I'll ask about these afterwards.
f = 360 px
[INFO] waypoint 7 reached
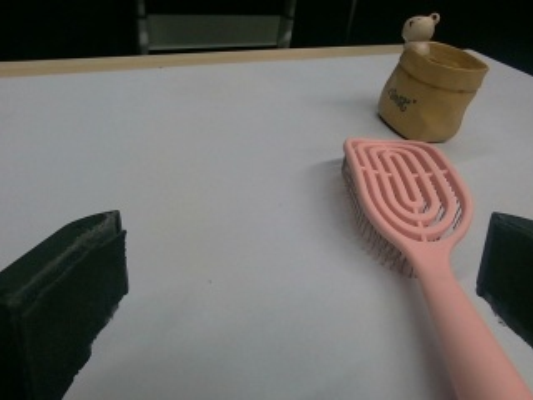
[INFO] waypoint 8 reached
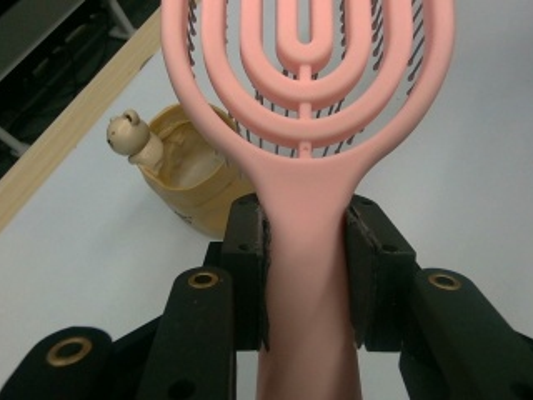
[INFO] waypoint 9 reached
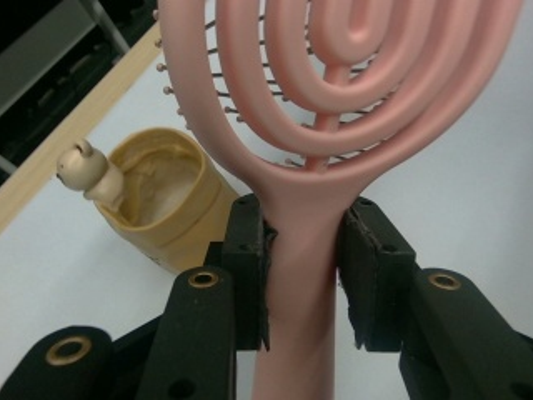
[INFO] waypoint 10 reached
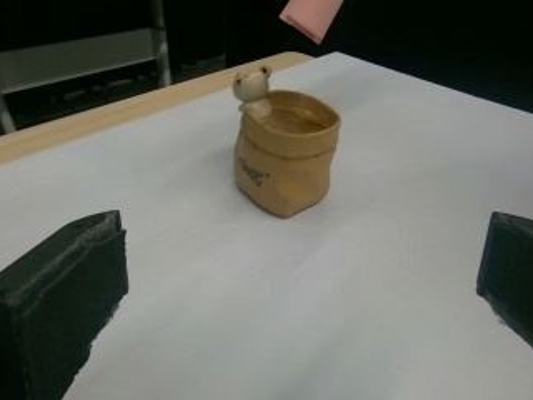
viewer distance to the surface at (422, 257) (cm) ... 27
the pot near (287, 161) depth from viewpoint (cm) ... 26
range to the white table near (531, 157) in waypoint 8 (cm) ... 25
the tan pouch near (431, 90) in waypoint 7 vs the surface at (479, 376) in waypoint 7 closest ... surface at (479, 376) in waypoint 7
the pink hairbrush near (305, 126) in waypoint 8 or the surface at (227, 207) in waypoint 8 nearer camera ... pink hairbrush near (305, 126) in waypoint 8
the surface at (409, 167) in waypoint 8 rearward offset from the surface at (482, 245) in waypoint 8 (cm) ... 4
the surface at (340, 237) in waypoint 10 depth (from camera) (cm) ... 28
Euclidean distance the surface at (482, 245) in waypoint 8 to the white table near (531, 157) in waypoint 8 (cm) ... 8
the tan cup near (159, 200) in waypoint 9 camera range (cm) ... 25
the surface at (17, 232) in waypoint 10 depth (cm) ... 26
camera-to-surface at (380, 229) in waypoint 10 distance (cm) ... 29
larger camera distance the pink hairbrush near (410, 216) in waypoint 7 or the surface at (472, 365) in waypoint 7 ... pink hairbrush near (410, 216) in waypoint 7
